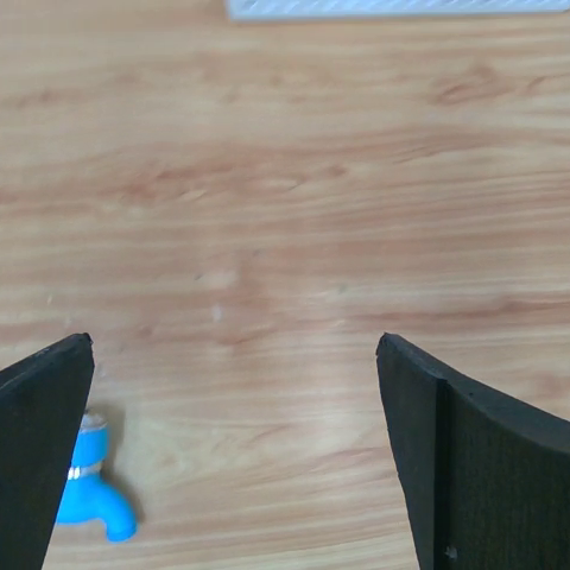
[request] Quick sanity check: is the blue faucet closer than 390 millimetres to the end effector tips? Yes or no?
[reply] Yes
